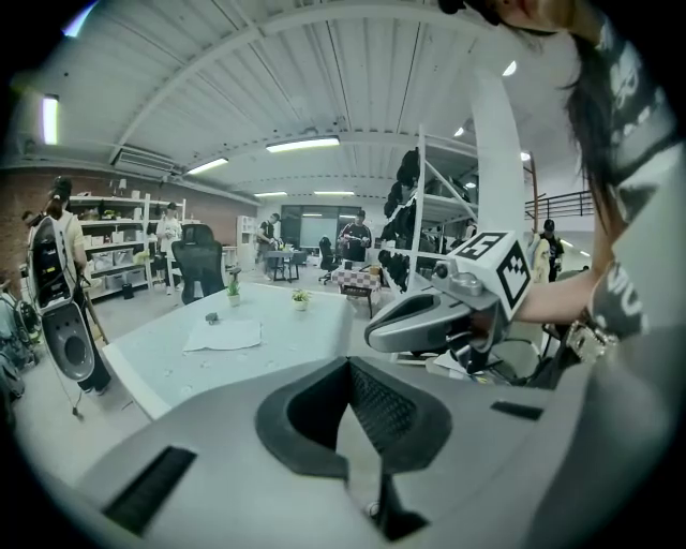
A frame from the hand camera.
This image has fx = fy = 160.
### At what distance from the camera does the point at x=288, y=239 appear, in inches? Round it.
182 inches.

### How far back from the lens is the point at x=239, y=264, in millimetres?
4359 millimetres.

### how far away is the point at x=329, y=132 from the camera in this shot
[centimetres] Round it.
217 centimetres.

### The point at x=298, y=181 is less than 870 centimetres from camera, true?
Yep.

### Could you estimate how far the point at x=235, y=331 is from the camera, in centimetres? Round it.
42 centimetres.

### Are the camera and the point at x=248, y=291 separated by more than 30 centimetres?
Yep.

